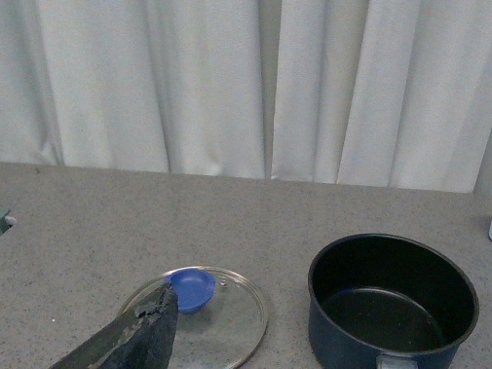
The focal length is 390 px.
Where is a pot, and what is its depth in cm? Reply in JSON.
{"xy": [395, 307], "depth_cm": 46.7}
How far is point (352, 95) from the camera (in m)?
0.649
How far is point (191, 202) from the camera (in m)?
0.652
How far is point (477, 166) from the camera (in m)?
0.722
